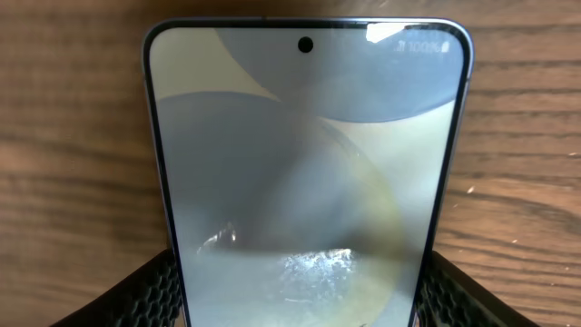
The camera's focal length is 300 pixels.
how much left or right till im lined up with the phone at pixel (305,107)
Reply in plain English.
About 0.4 cm right, I think.
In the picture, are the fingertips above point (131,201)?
No.
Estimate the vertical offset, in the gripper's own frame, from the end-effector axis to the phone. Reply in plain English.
You need 5.4 cm up.
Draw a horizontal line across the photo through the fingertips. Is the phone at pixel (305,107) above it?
Yes.
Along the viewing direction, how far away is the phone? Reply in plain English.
About 6.9 cm from the camera.
